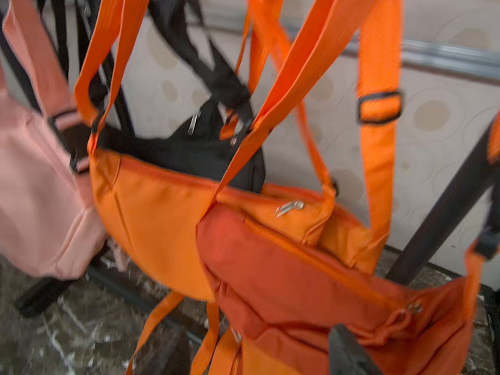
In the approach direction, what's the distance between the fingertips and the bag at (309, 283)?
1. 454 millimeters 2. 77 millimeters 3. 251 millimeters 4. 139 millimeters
4
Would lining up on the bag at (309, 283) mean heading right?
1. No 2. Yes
2
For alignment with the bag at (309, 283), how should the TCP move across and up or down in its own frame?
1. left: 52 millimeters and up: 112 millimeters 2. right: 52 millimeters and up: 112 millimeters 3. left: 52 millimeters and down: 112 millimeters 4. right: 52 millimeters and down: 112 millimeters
4
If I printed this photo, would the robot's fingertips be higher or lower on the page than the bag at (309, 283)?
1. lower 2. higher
1
